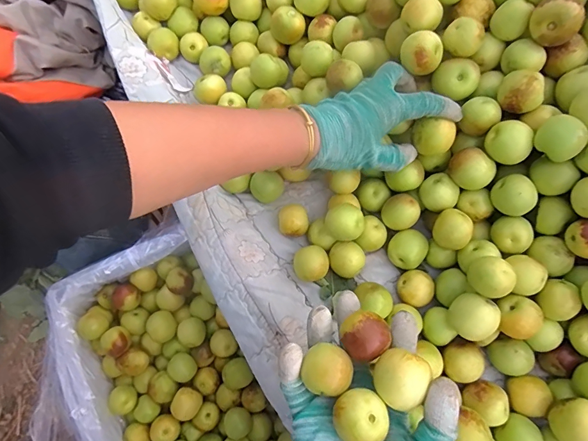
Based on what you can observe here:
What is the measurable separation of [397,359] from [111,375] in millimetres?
439

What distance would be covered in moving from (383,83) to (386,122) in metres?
0.040

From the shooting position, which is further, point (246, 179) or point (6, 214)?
point (246, 179)

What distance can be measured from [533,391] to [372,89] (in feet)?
1.002

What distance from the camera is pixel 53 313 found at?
0.502 meters

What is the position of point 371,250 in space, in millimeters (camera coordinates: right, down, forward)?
(80, 31, 401)

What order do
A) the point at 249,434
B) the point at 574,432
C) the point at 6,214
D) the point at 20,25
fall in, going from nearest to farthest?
the point at 6,214 → the point at 574,432 → the point at 249,434 → the point at 20,25

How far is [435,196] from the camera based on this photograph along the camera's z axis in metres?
0.371

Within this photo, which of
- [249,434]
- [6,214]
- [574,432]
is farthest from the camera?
[249,434]

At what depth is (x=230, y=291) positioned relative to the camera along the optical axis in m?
0.384

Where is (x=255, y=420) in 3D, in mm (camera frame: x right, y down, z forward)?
(-51, 263, 513)

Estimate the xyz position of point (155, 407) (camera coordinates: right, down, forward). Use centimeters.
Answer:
(-18.4, 24.8, 51.6)

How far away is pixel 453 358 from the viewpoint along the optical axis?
0.354 metres

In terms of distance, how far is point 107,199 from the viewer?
22.8cm

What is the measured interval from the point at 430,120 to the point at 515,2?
12.9 cm

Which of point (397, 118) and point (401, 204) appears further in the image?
point (401, 204)

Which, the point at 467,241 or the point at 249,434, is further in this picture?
the point at 249,434

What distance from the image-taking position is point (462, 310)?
0.336 metres

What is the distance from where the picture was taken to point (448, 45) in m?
0.363

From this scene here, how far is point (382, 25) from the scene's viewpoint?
421mm

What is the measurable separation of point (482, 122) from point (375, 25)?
16.4cm

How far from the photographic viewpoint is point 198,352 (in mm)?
531

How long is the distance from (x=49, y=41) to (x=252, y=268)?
0.501 metres
